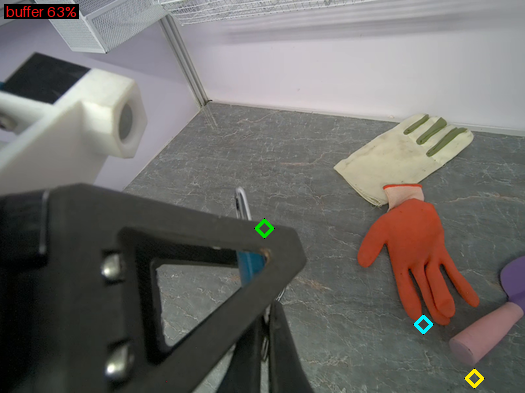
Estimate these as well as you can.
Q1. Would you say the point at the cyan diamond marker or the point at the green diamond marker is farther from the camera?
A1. the point at the cyan diamond marker

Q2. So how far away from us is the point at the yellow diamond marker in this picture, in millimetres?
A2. 259 millimetres

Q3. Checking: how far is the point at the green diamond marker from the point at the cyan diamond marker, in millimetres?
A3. 335 millimetres

